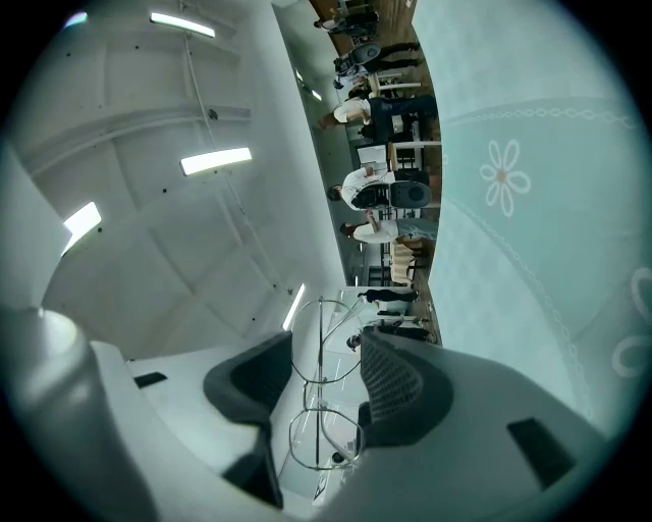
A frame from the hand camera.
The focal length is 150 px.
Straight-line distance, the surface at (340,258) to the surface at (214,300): three hundred twenty-five centimetres.
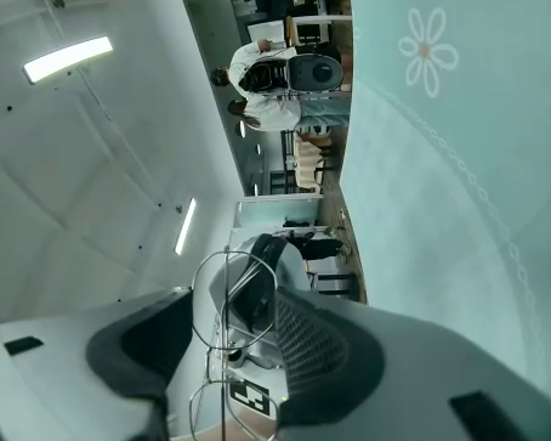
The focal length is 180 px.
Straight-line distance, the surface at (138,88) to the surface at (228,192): three hundred thirty-two centimetres.
